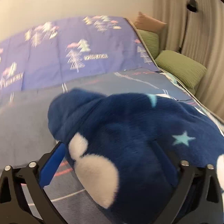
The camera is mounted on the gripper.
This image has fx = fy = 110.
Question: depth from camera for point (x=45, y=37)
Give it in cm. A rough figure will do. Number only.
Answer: 56

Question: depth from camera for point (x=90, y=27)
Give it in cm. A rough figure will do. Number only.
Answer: 70

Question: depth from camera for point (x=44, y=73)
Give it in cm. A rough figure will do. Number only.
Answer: 47

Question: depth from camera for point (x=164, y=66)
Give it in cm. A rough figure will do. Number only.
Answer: 89

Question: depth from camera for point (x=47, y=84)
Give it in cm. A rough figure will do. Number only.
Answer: 45

